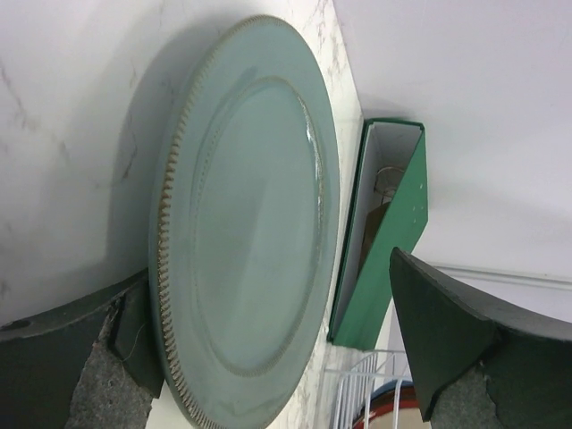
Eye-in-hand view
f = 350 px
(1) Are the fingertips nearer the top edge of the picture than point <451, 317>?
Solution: yes
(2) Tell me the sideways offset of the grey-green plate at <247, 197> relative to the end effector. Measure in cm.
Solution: 2.2 left
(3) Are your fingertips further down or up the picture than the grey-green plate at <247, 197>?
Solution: down
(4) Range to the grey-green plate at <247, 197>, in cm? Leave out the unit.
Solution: 18.6
